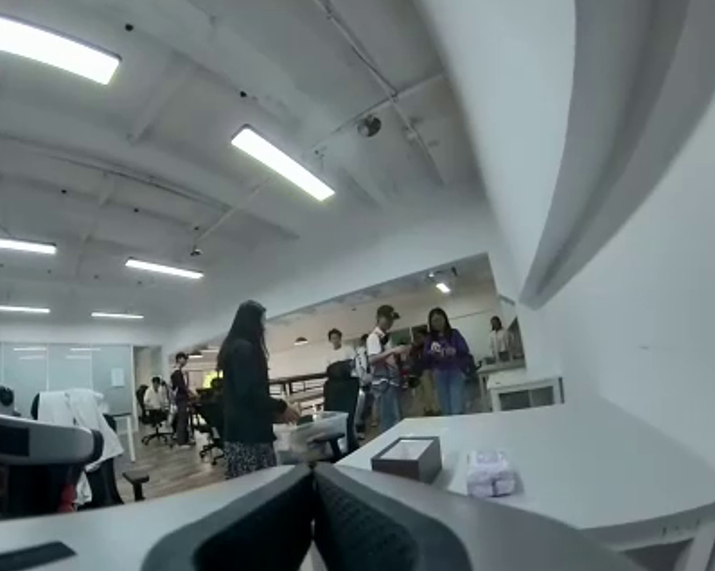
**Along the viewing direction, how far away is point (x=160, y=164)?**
8.4 feet

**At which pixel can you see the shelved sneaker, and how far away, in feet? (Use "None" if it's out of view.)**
None

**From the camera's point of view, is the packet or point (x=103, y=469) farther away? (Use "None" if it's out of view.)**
Point (x=103, y=469)

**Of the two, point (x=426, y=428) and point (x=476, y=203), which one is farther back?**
Point (x=476, y=203)

